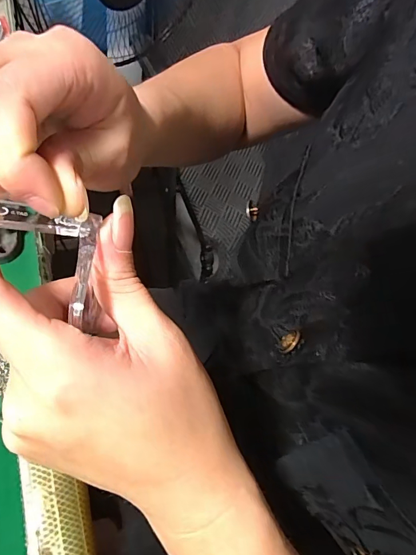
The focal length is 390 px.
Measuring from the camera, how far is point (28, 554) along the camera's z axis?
18.7 centimetres

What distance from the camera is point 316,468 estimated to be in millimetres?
204

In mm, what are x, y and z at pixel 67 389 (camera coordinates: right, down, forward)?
(-46, 36, 112)

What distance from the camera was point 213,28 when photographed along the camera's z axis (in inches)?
42.45

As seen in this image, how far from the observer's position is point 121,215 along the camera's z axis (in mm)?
146

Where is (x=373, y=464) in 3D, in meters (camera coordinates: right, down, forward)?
(0.065, 0.082, 0.186)

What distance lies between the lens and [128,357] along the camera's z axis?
0.130 m

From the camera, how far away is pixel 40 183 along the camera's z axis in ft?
0.402

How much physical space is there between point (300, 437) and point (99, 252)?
0.158 metres

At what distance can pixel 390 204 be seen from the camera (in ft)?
0.686

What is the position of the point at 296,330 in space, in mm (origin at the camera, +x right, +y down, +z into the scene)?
(39, 31, 224)

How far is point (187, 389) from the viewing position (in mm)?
140

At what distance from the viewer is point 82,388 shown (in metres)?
0.113

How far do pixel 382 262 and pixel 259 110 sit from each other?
0.208m
